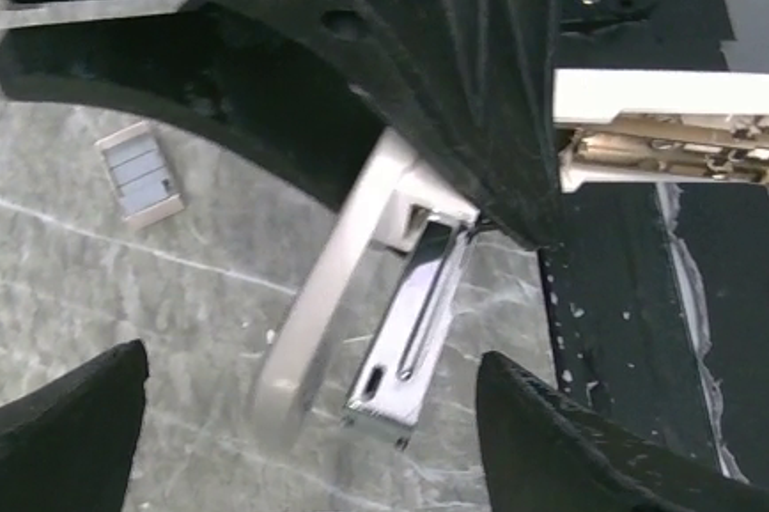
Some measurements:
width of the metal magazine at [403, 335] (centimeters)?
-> 1.4cm
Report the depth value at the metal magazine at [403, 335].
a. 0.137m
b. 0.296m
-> a
